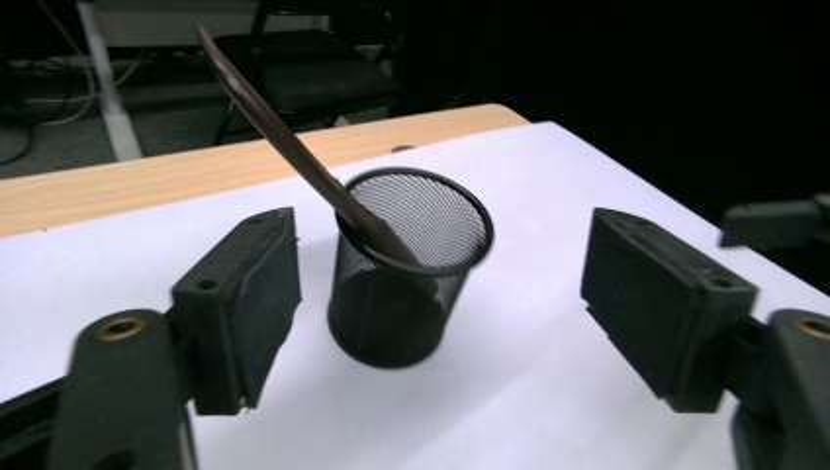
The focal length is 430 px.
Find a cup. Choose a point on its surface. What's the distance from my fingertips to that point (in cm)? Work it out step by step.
Where the fingertips would meet: pixel (452, 242), depth ≈ 11.2 cm
Cup: pixel (392, 296), depth ≈ 22.9 cm
Ahead = object depth - fingertip depth = 22.9 - 11.2 = 11.7 cm
Right of the fingertips ≈ -2.2 cm
Down from the fingertips ≈ 3.1 cm
Distance = √(ahead² + right² + down²) = √(11.7² + (-2.2)² + 3.1²) = 12.3 cm
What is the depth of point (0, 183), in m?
0.345
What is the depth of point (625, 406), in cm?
29.3
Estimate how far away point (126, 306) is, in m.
0.267
